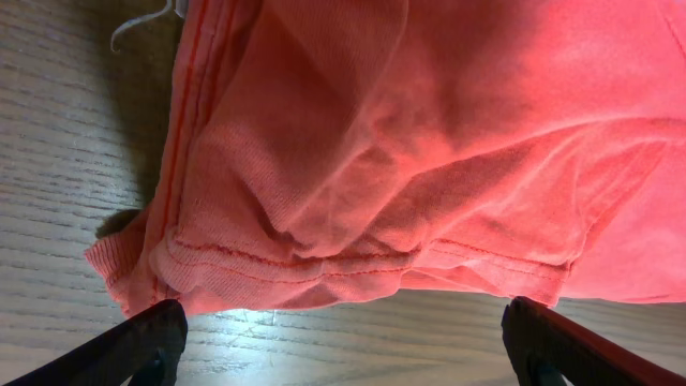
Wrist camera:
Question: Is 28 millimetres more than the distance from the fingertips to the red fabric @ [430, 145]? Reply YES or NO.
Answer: NO

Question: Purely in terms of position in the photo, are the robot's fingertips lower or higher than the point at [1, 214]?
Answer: lower

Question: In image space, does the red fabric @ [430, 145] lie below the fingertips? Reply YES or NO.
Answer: NO

